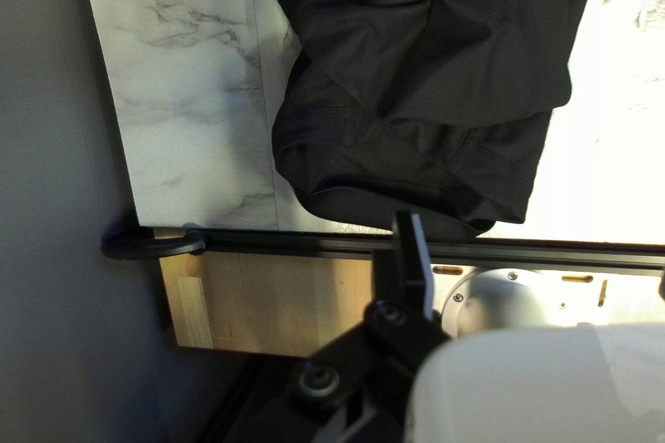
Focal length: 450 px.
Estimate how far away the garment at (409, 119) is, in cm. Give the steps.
Physical size: about 21.5 cm
Endpoints: (276, 119), (549, 119)
Size in the image = 549 - 276 = 273 px
Distance from the camera = focal length * physical size / size in the image = 450 * 21.5 / 273 = 35.4 cm
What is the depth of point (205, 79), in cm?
41.1
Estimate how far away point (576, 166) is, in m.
0.38
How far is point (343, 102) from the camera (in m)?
0.36
